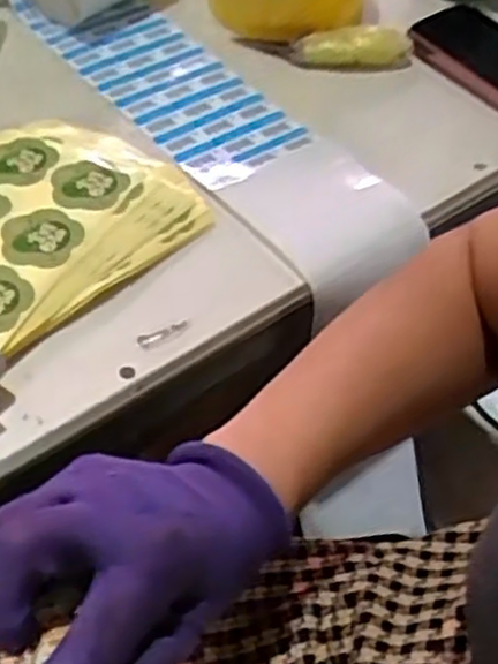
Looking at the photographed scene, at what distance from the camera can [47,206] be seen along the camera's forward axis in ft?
1.893

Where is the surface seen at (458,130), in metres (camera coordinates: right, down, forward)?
(0.156, -0.150, 0.694)

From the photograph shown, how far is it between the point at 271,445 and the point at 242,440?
0.54 inches

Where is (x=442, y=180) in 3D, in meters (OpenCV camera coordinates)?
(0.137, -0.107, 0.658)

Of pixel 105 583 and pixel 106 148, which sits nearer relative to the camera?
pixel 105 583

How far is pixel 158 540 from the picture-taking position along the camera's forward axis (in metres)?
0.310

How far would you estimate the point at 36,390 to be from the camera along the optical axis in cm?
49.8

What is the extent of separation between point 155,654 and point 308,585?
6.34 inches

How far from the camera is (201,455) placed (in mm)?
382

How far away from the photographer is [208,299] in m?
0.568

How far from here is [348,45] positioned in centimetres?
74.1

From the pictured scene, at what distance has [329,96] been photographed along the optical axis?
0.715 m

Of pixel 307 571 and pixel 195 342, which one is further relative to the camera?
pixel 195 342

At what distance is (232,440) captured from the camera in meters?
0.400

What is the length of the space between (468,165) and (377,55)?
140 mm

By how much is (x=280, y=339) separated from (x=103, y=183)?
0.162 metres

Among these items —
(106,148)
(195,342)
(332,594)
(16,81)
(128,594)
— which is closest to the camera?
(128,594)

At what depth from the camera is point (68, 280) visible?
0.538 metres

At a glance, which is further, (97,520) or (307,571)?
(307,571)

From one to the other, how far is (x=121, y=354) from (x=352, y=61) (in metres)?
0.357

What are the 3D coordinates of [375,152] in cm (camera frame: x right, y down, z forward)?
(9.2, -13.1, 67.3)

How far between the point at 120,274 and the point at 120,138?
14.0 centimetres

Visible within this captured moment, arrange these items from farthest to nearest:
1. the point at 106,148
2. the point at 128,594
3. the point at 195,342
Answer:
the point at 106,148, the point at 195,342, the point at 128,594
